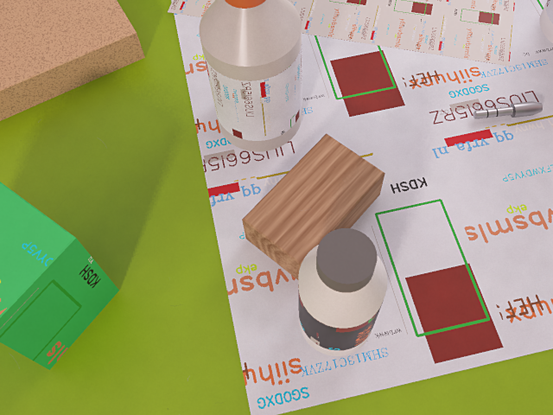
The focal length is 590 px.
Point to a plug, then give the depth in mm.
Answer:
(511, 111), 449 mm

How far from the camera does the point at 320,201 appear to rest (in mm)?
391

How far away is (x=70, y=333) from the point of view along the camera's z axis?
14.84 inches

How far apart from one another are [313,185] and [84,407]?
0.205 m

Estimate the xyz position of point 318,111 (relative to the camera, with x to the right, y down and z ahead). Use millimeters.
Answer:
(33, -77, 466)

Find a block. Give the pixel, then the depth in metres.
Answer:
[312, 202], 0.391 metres

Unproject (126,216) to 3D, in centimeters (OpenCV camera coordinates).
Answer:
(-11.0, 0.7, 43.0)

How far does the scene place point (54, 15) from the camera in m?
0.485

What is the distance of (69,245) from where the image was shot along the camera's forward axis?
1.064 ft

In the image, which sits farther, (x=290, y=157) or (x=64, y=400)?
(x=290, y=157)

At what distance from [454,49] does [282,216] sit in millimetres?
225

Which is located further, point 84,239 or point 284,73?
point 84,239

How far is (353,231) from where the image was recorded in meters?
0.297

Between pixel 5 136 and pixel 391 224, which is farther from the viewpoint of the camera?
pixel 5 136

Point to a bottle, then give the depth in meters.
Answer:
(340, 292), 0.297 meters

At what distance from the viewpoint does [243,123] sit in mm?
420

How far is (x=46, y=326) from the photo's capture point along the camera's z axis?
0.348m

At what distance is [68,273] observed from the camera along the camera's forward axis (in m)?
0.339

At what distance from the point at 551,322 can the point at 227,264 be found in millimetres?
218

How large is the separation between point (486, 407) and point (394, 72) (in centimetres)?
26.6
